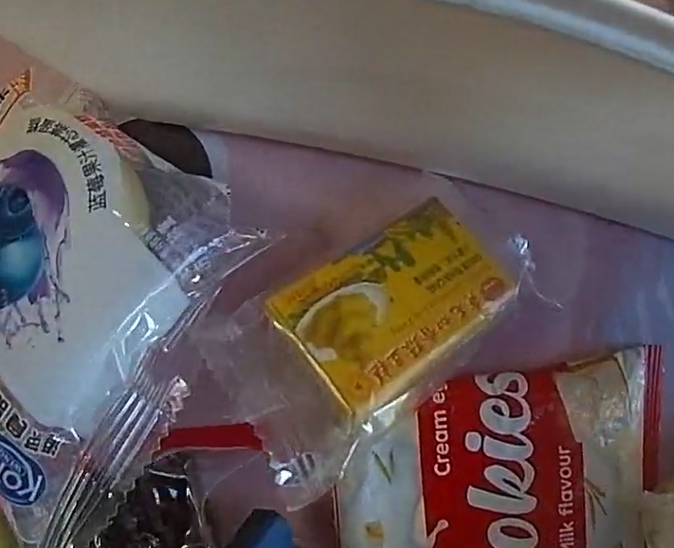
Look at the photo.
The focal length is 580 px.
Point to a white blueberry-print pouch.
(36,254)

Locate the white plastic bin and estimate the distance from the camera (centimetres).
(491,36), 5 centimeters

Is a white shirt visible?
no

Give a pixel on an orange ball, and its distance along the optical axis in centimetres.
I can't find the orange ball in this picture.

